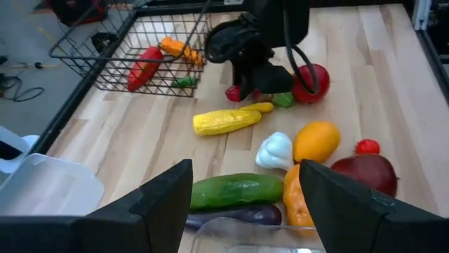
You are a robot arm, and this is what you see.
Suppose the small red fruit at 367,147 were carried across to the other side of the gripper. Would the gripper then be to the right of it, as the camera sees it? Yes
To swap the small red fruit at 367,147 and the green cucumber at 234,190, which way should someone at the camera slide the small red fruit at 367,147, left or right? Left
